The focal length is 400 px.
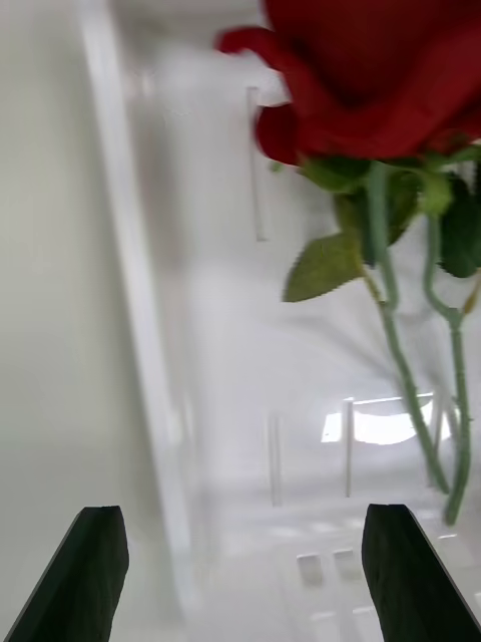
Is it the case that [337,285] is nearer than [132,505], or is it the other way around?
[337,285]

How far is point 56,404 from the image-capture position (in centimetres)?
24.1

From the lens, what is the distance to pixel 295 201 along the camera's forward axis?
21.4 cm

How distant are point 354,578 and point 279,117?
0.287 meters

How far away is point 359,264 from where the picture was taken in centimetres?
21.7

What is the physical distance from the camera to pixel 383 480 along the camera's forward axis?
275 mm

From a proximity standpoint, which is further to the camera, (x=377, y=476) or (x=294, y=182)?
(x=377, y=476)

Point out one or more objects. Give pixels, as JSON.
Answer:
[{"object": "red flower", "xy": [372, 70]}]

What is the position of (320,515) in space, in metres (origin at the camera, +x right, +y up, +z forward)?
(0.060, -0.137, 0.279)

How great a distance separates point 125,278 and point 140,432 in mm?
100

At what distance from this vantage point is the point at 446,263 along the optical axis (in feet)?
0.721

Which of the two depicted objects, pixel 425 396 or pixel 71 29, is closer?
pixel 71 29

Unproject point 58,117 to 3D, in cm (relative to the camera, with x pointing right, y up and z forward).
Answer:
(-8.9, 10.3, 19.7)

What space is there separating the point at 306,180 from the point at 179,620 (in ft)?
1.090

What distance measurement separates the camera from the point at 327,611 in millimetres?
243

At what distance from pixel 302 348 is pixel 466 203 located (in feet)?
0.388

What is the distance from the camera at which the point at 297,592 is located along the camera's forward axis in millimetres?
255

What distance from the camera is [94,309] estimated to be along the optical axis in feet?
0.742
